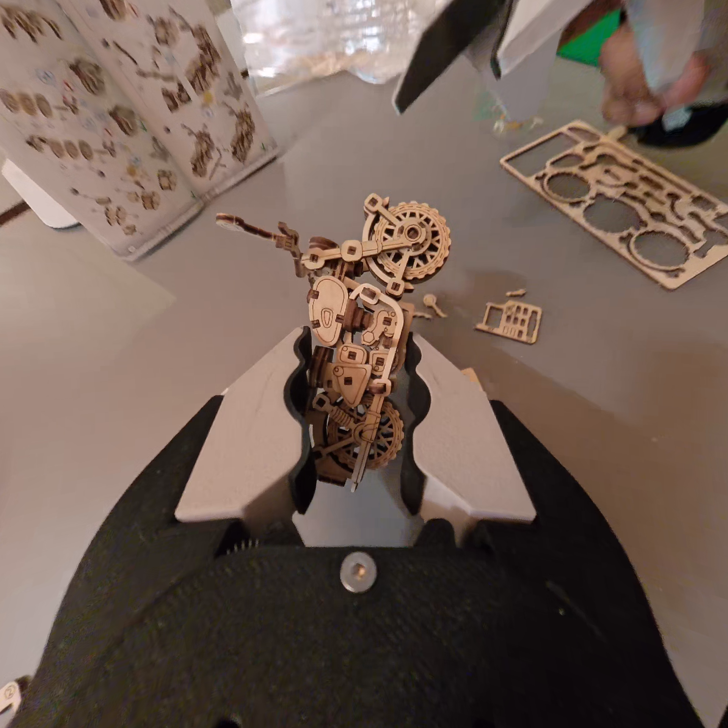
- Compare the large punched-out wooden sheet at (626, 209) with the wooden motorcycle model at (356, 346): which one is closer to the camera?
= wooden motorcycle model
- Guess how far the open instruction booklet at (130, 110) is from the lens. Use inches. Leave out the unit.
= 9
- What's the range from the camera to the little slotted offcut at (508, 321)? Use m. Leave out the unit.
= 0.20
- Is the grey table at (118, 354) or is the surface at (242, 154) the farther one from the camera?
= surface at (242, 154)
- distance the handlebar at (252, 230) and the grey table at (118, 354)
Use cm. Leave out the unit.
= 18
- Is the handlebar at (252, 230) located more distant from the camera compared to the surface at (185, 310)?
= no
